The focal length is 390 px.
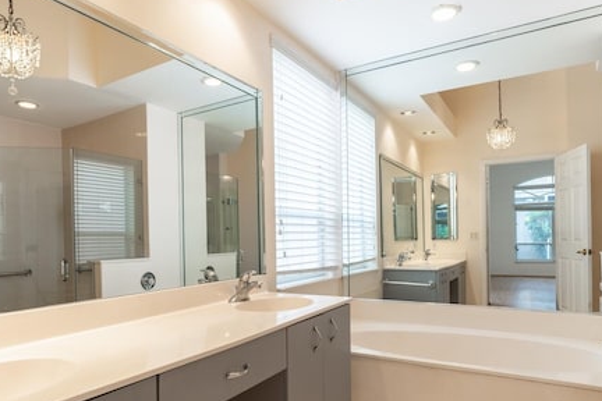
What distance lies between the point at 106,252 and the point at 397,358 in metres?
1.60

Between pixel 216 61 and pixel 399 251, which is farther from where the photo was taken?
pixel 399 251

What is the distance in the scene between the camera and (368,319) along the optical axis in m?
3.08

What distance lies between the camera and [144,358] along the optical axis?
1.00 metres

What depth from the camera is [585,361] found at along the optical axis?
87.4 inches

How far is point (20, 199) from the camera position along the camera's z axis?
4.07 feet

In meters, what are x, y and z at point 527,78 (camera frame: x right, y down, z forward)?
(1.67, -0.88, 2.96)

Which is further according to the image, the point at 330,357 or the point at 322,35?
the point at 322,35

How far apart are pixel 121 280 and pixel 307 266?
4.80ft

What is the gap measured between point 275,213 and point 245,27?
3.57 ft

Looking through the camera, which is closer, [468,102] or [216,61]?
[216,61]

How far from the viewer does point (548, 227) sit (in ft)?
9.15

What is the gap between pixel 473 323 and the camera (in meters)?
2.74

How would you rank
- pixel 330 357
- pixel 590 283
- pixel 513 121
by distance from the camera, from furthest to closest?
pixel 513 121, pixel 590 283, pixel 330 357

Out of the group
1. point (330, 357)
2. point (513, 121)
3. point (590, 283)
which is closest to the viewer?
point (330, 357)

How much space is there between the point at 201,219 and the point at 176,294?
416 mm

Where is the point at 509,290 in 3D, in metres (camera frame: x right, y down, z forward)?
(1.53, 0.67, 2.80)

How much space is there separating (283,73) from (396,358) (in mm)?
1937

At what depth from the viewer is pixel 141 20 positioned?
1.68 metres

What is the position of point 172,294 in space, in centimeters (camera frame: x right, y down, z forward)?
(-58, 43, 170)

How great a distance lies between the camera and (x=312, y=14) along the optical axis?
2.47m

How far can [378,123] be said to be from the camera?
3591 mm

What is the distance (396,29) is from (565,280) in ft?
6.74
